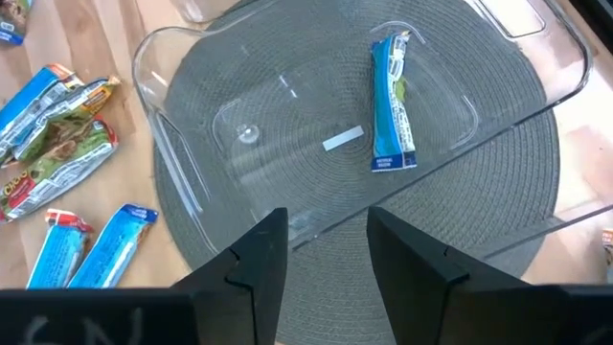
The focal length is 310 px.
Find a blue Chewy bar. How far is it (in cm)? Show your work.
Pixel: (395, 145)
Endpoints: (394, 34), (394, 170)
Apparent span = 170 - 34 = 136 px
True span ≈ 12.1 cm
Distance = focal length · true span / apparent span = 310 · 12.1 / 136 = 27.6 cm
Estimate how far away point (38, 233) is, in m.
0.290
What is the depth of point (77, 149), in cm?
27.9
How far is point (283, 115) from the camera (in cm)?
30.0
